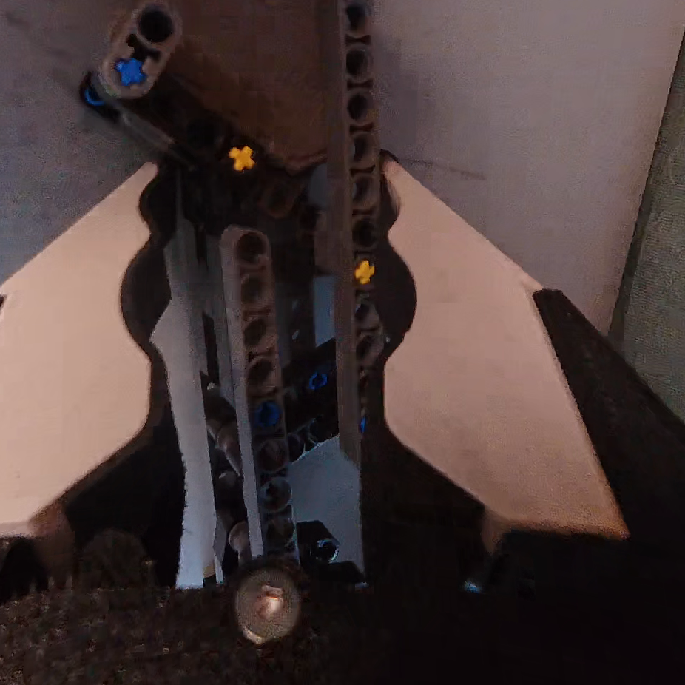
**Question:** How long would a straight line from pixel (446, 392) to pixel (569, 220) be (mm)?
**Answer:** roughly 150 mm

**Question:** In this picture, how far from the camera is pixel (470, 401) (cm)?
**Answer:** 8.1 cm, roughly.

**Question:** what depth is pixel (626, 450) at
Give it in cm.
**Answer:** That's 7.8 cm.

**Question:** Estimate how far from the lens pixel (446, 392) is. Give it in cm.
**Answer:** The camera is 8.2 cm from pixel (446, 392).

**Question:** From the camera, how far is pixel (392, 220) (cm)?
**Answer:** It's 12.1 cm away.

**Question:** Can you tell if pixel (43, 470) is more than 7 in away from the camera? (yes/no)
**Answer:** no

